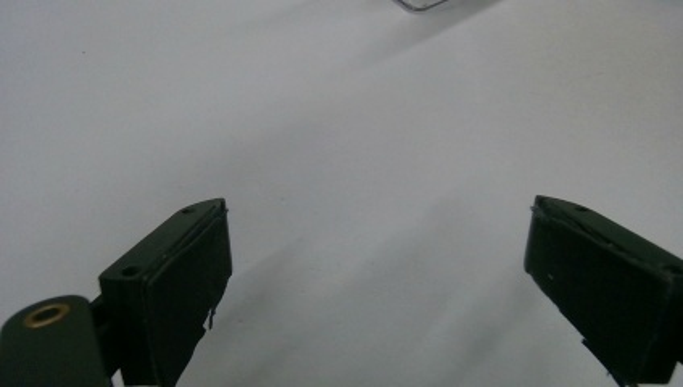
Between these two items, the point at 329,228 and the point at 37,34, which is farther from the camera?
the point at 37,34

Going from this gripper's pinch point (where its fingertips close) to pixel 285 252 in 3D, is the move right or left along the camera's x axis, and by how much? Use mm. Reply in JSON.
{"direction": "left", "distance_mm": 30}

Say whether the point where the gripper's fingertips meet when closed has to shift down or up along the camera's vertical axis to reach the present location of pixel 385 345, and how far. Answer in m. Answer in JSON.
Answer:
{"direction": "down", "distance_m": 0.040}

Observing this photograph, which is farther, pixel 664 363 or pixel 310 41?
pixel 310 41

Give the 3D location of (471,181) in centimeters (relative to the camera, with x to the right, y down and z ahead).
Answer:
(5.3, -0.5, 14.3)

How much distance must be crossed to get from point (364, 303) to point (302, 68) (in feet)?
0.39

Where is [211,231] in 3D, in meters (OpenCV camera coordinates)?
(-0.030, 0.009, 0.081)

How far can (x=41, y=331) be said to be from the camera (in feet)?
0.18

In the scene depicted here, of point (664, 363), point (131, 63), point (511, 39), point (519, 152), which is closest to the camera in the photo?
point (664, 363)

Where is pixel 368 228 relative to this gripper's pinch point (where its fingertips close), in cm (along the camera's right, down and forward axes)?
(0.0, 0.5, 1.7)

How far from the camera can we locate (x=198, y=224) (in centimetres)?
7.8

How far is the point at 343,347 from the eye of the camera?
109 millimetres

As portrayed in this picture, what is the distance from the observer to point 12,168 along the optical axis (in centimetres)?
13.9

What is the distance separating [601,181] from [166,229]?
0.16m

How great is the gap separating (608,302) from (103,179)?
16.5 centimetres

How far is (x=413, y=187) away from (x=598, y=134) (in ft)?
0.31

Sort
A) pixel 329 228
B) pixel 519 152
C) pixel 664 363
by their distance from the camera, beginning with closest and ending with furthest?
pixel 664 363 → pixel 329 228 → pixel 519 152

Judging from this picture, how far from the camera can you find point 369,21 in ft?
0.65

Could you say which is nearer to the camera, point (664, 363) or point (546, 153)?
point (664, 363)

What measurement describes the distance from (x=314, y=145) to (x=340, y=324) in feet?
0.24

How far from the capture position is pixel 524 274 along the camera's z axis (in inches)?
4.82

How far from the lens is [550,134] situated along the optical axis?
158 millimetres

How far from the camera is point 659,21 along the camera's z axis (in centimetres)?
20.9

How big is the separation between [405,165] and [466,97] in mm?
53

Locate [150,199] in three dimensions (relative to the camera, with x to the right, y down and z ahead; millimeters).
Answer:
(-74, 2, 134)

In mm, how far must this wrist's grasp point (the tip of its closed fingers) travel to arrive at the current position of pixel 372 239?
17

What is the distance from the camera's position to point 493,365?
0.351ft
